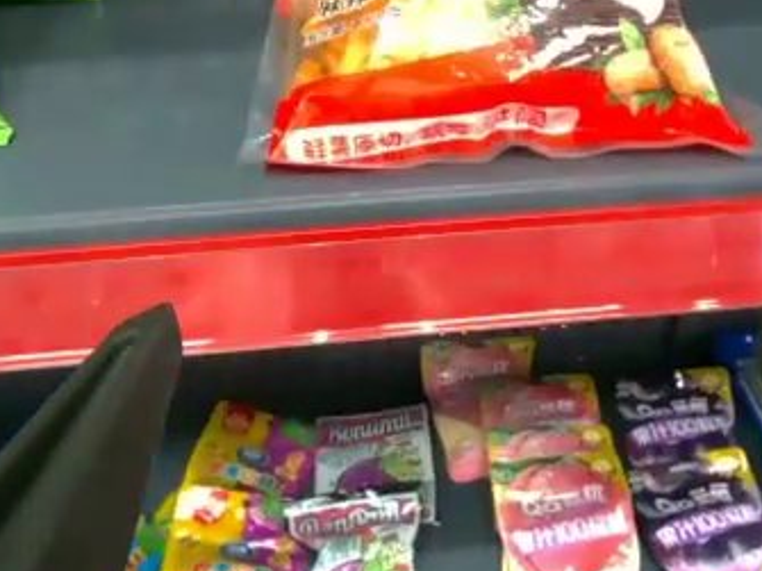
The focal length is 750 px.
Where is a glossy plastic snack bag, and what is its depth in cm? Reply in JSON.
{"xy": [501, 48], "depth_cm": 26.4}
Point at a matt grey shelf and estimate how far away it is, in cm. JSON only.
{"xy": [146, 151], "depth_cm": 28.5}
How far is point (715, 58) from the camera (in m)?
0.34
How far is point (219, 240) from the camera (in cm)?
25.3
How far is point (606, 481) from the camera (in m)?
0.63
